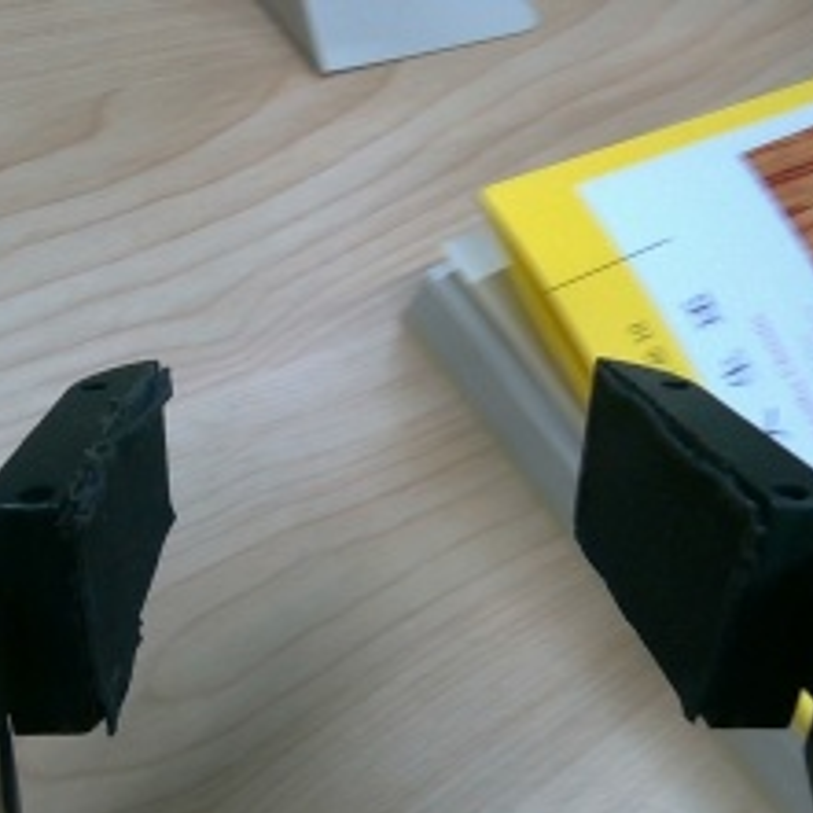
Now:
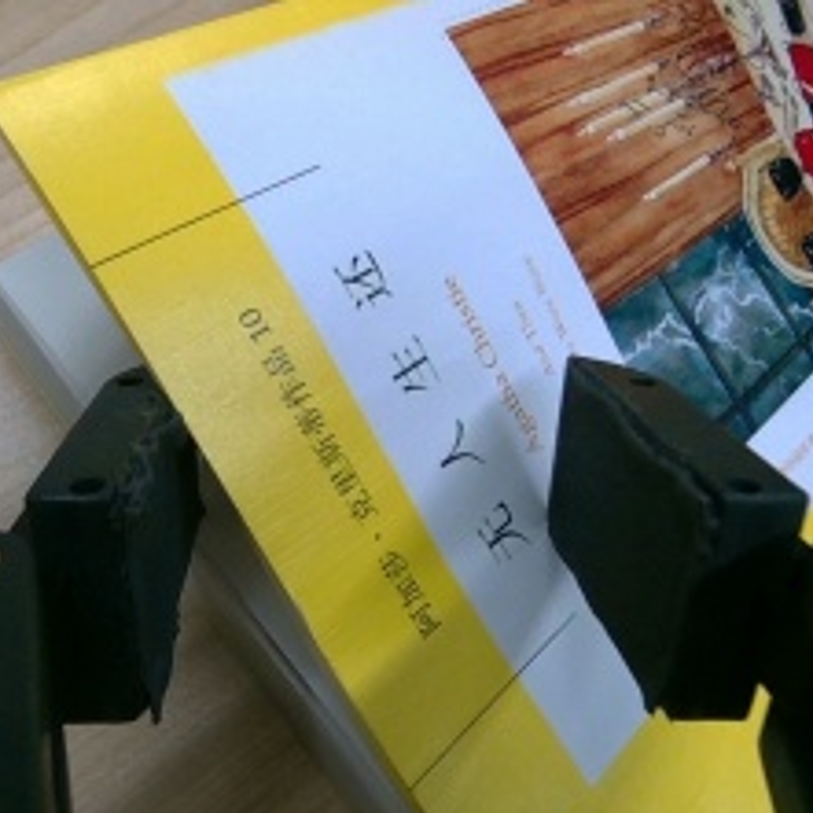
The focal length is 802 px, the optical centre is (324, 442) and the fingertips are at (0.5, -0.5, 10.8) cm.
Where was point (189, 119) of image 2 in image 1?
[595, 207]
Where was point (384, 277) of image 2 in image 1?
[716, 310]
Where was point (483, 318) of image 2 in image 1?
[783, 343]
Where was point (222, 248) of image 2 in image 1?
[617, 285]
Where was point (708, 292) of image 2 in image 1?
out of view
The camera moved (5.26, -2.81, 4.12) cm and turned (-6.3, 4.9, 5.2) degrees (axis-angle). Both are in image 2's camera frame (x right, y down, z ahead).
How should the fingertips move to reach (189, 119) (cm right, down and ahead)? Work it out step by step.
In image 1: (595, 207)
Lens distortion: small
Corrected for the turn = (595, 207) rotated by (6.3, -4.9, -5.2) degrees = (503, 93)
Shift in x = 503 - 189 = 314 px
Pixels from centre = 503 - 324 = 179 px
Depth = (focal length * move right - pixels from centre * move ahead) / shift = (802 * 5.26 - 179 * 4.12) / 314 = (4218.52 - 737.48) / 314 = 3481.04 / 314 = 11.1 cm
Right of the camera = (x - centre x) * depth / focal length = (189 - 324) * 11.1 / 802 = -1.9 cm
Down from the camera = (y - centre y) * depth / focal length = (119 - 442) * 11.1 / 802 = -4.5 cm
Offset = (right, down, depth) - fingertips = (-1.9, -4.5, 11.1) - (0.5, -0.5, 10.8) = (-2.4, -4.0, 0.3) cm
Between the fingers? no
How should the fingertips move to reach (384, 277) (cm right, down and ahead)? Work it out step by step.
In image 1: (716, 310)
Lens distortion: small
Corrected for the turn = (716, 310) rotated by (6.3, -4.9, -5.2) degrees = (626, 192)
Shift in x = 626 - 384 = 242 px
Pixels from centre = 626 - 324 = 302 px
Depth = (focal length * move right - pixels from centre * move ahead) / shift = (802 * 5.26 - 302 * 4.12) / 242 = (4218.52 - 1244.24) / 242 = 2974.28 / 242 = 12.3 cm
Right of the camera = (x - centre x) * depth / focal length = (384 - 324) * 12.3 / 802 = 0.9 cm
Down from the camera = (y - centre y) * depth / focal length = (277 - 442) * 12.3 / 802 = -2.5 cm
Offset = (right, down, depth) - fingertips = (0.9, -2.5, 12.3) - (0.5, -0.5, 10.8) = (0.4, -2.0, 1.5) cm
Between the fingers? no
